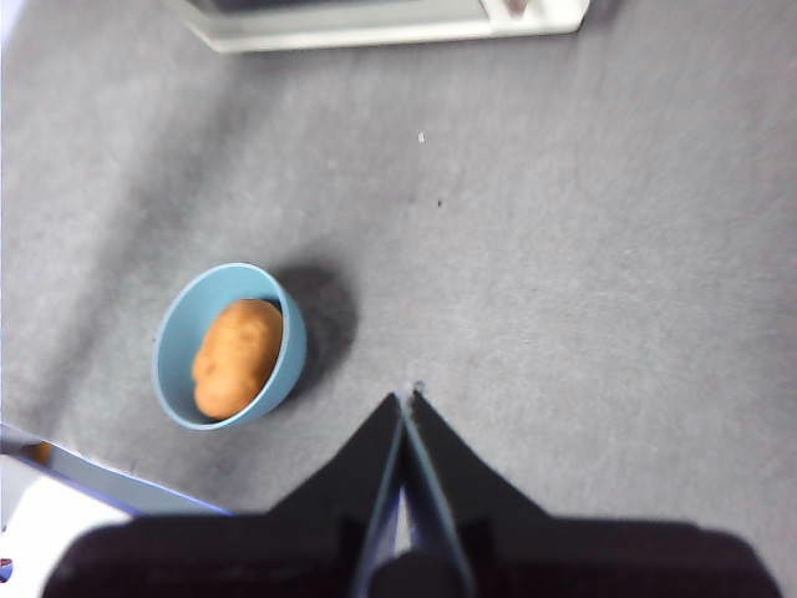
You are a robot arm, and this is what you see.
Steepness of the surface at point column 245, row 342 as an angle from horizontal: 33 deg
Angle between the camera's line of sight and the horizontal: 58 deg
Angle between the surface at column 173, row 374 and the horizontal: 74 deg
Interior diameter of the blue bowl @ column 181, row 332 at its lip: 11cm
